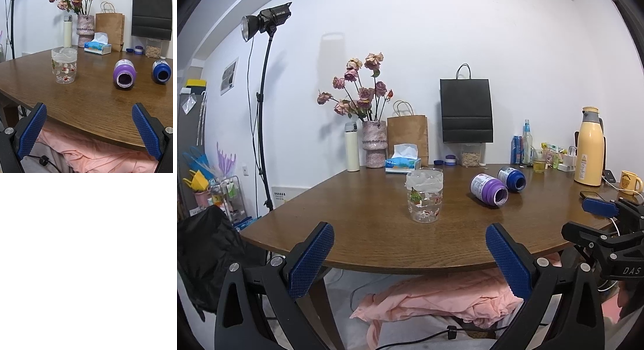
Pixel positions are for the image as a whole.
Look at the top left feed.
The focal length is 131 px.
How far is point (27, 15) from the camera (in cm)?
125.6
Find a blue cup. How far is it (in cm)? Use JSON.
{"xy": [161, 71], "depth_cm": 35.5}
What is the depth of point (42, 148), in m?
0.318
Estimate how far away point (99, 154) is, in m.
0.247
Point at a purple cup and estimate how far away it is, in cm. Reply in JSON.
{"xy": [123, 74], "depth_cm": 33.6}
